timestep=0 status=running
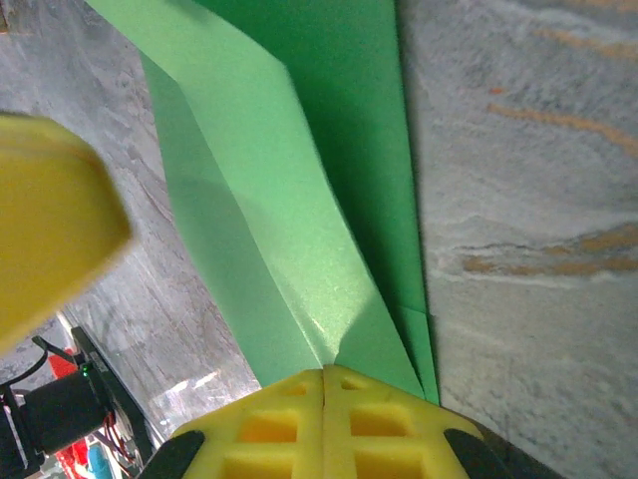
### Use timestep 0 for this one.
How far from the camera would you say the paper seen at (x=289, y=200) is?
7.8 centimetres, roughly.

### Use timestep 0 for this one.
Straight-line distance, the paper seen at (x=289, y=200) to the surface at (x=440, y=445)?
It's about 5.0 centimetres.

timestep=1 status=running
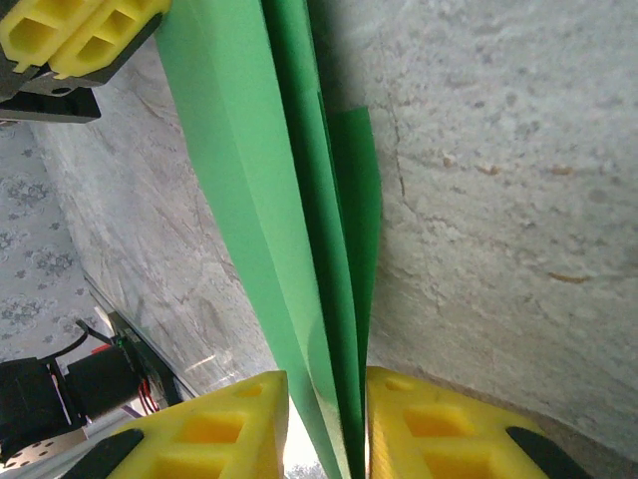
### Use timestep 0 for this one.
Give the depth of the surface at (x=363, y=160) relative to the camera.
Its depth is about 6.3 centimetres.

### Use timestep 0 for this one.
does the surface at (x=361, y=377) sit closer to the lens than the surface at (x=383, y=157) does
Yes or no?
no

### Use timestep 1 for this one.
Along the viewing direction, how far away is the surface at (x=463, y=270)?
7.5 centimetres from the camera.

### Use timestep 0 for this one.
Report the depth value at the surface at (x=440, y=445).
5.9 centimetres from the camera.

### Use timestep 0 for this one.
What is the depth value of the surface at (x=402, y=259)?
Close to 6.5 centimetres.

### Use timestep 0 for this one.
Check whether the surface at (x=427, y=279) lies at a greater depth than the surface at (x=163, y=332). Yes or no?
no

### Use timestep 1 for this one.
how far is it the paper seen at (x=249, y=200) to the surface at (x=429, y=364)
7.1 centimetres or so.

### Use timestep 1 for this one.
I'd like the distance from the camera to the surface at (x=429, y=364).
The depth is 9.0 centimetres.

